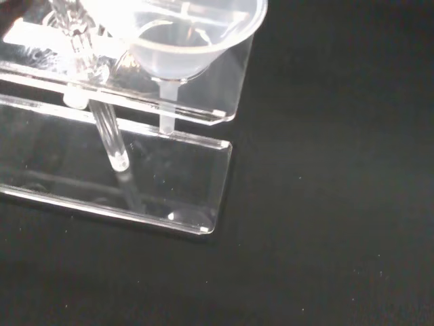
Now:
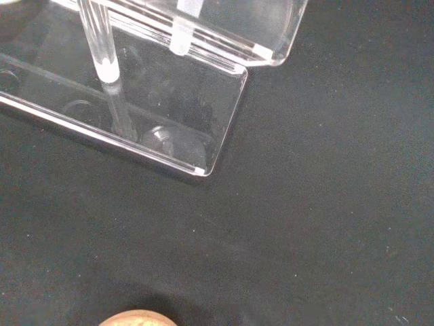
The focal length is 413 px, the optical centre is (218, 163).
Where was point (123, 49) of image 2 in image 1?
[130, 144]
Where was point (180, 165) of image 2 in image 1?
[187, 227]
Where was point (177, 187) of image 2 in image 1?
[187, 247]
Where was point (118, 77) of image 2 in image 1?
[128, 166]
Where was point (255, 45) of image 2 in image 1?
[214, 110]
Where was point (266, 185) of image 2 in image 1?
[262, 234]
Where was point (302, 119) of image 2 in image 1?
[283, 175]
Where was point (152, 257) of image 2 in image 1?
[174, 310]
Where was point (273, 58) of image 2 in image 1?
[226, 116]
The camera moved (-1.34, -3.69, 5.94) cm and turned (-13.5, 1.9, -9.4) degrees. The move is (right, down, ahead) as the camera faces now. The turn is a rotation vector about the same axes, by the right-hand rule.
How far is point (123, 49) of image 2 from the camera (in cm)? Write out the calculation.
Same point in image 1: (130, 144)
Lens distortion: small
With the camera's turn undone = (130, 144) rotated by (13.5, -1.9, 9.4) degrees = (124, 27)
Shift in y = 27 - 49 = -22 px
Pixels from centre = 27 - 163 = -136 px
Depth = (focal length × move down - pixels from centre × move ahead) / shift = (413 × (-3.69) - (-136) × 5.94) / (-22) = (-1523.97 - (-807.84)) / (-22) = -716.13 / (-22) = 32.6 cm
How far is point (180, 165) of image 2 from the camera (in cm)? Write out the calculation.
Same point in image 1: (187, 227)
Lens distortion: small
With the camera's turn undone = (187, 227) rotated by (13.5, -1.9, 9.4) degrees = (171, 123)
Shift in y = 123 - 165 = -42 px
Pixels from centre = 123 - 163 = -40 px
Depth = (focal length × move down - pixels from centre × move ahead) / shift = (413 × (-3.69) - (-40) × 5.94) / (-42) = (-1523.97 - (-237.6)) / (-42) = -1286.37 / (-42) = 30.6 cm
